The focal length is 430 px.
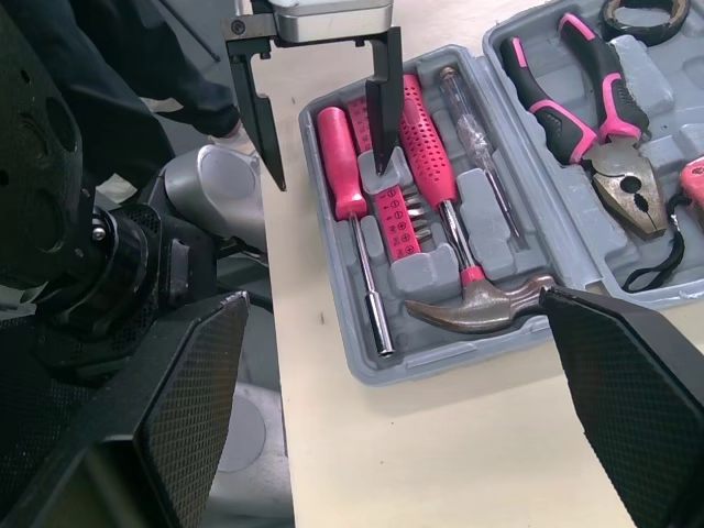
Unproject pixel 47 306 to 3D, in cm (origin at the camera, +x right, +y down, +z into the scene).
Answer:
(-18.1, 2.4, 25.5)

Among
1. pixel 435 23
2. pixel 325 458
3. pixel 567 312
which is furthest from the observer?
pixel 435 23

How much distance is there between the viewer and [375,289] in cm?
23.4

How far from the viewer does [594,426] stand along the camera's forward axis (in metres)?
0.081

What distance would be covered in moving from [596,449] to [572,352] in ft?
0.062

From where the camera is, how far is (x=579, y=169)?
0.723ft

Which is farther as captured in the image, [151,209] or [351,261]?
[151,209]

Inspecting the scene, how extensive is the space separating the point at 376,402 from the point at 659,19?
272 millimetres

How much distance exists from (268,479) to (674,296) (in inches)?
10.88

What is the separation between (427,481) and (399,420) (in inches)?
1.23

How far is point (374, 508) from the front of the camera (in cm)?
21.3

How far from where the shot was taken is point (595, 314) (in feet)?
0.261

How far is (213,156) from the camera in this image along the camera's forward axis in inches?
16.52

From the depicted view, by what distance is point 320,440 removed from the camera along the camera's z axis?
0.233 m

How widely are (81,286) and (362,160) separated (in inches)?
7.27

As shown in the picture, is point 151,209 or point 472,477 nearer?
point 472,477

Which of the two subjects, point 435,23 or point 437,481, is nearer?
point 437,481

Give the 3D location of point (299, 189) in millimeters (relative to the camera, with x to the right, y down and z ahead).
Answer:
(-38, -54, 309)

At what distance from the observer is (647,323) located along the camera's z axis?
0.071m

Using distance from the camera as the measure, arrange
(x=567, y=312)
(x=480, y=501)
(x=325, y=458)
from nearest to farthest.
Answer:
1. (x=567, y=312)
2. (x=480, y=501)
3. (x=325, y=458)

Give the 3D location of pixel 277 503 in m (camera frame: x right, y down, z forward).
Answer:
(-0.054, 0.172, 0.311)

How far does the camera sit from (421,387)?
0.749 feet

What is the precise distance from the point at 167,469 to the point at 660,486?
0.072m
